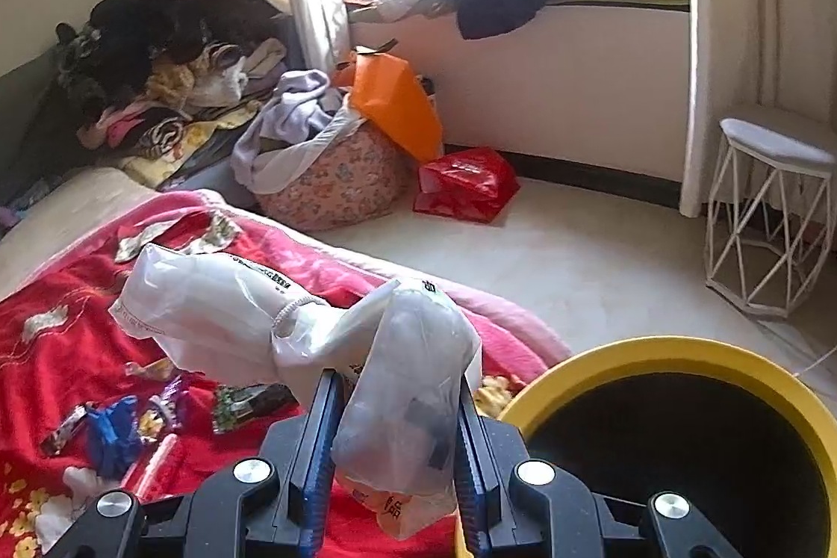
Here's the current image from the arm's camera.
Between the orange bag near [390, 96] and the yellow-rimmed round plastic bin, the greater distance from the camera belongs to the orange bag.
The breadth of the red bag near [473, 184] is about 0.35 m.
